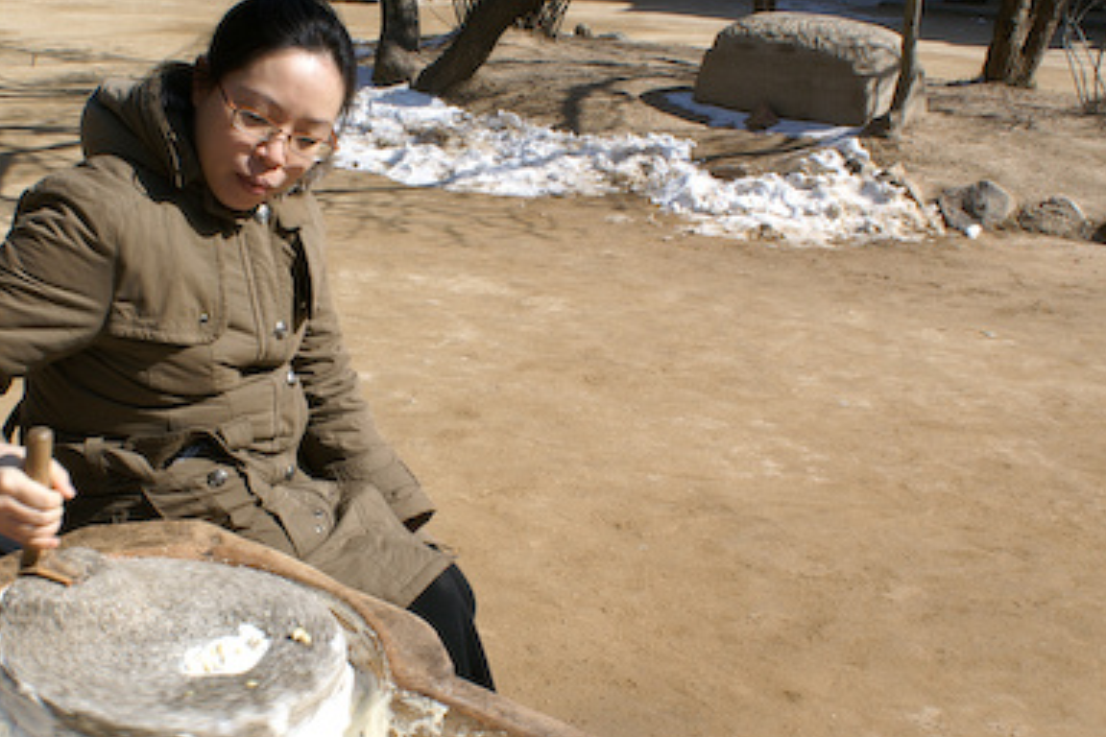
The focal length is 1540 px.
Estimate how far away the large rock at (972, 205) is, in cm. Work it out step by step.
Edge pixels: (938, 205), (1017, 205)
True size: about 38.2 cm
Size in the image = 1017 - 938 = 79 px
Depth = focal length * true size / size in the image = 1540 * 38.2 / 79 = 744.7 cm
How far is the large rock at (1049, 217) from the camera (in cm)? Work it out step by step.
Edge pixels: (1017, 217), (1091, 228)
True size: about 36.2 cm
Size in the image = sqrt((1091 - 1017)^2 + (228 - 217)^2) = 75 px
Depth = focal length * true size / size in the image = 1540 * 36.2 / 75 = 743.3 cm
